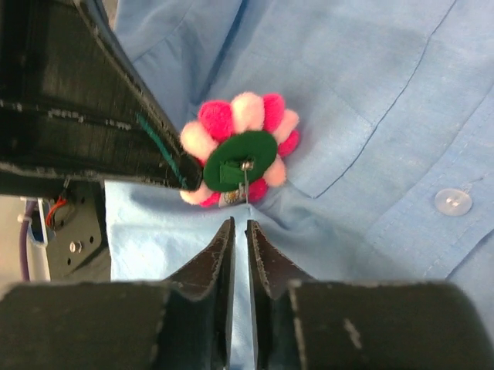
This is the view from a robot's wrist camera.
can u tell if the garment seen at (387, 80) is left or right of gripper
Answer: right
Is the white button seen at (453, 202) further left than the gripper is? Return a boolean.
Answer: false
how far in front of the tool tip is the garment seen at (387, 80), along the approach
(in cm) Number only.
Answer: 4.7
